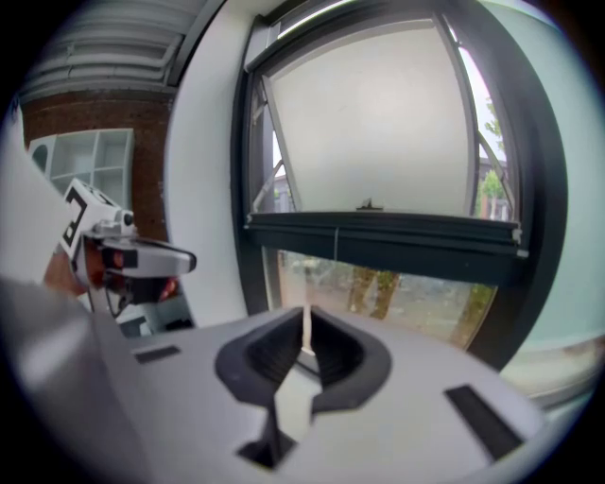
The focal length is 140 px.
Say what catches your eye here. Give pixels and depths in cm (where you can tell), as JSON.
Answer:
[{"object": "thin cord", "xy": [336, 246]}, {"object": "frosted sash", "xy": [379, 124], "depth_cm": 40.1}, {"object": "dark crossbar", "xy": [379, 242], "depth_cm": 28.5}]

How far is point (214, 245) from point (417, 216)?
0.65 metres

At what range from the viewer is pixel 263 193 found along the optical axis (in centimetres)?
61.9

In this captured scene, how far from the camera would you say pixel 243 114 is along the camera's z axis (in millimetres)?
480

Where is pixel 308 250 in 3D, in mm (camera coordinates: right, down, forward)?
(13, 37, 412)

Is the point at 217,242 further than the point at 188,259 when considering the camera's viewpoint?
Yes

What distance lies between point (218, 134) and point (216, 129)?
0.02 m

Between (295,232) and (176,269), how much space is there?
322 mm

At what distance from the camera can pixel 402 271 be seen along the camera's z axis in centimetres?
27.2

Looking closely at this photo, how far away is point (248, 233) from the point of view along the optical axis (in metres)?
0.58

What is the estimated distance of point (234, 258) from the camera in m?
0.60

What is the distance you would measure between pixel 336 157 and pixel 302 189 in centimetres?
25.2

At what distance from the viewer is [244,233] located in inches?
23.17

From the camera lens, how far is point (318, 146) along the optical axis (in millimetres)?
577

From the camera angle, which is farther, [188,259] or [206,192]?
[206,192]

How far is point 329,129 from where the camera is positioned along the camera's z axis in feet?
1.67

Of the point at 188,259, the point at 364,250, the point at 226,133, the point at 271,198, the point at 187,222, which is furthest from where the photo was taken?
the point at 271,198

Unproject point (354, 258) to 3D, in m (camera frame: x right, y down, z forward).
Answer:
(0.123, 0.049, 0.331)
